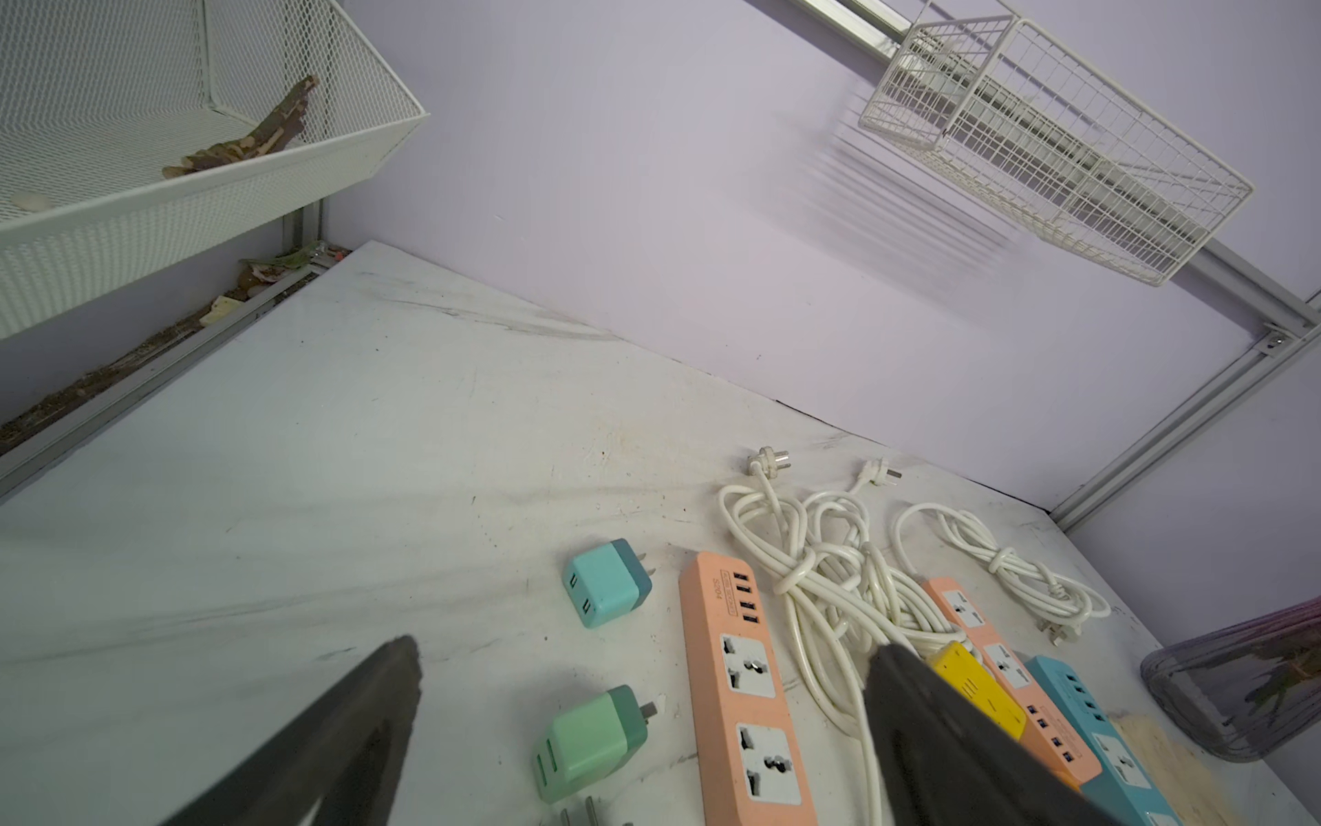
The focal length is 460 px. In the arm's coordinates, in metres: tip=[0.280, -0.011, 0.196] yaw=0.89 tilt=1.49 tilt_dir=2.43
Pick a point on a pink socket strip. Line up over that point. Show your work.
Pink socket strip: pixel (744, 687)
Where the gripper would land: below the image
Offset right in the image ≈ 0.128 m
Offset up in the image ≈ 0.100 m
Image right, in the arm's axes = (cos(yaw), sin(yaw)) = (cos(0.89), sin(0.89)) = (0.629, 0.777)
Image up, in the arm's axes = (-sin(yaw), cos(yaw)) = (-0.777, 0.629)
Move = offset right × image right + offset up × image up = 0.128 × (0.629, 0.777) + 0.100 × (-0.777, 0.629) = (0.003, 0.162) m
Target = tip + move = (0.280, -0.011) + (0.003, 0.162) = (0.283, 0.151) m
Length of the move = √(0.003² + 0.162²) = 0.162 m
Lined up before moving (within 0.02 m)? 0.162 ≥ 0.02, so no
